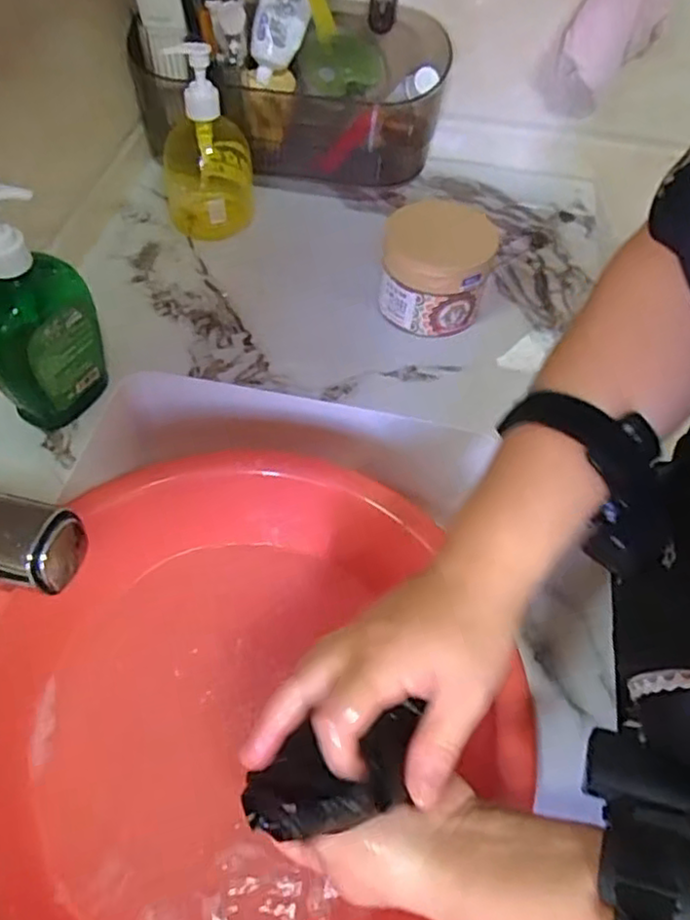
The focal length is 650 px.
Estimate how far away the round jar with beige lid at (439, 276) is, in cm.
58.8
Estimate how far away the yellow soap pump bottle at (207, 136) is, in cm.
63.0
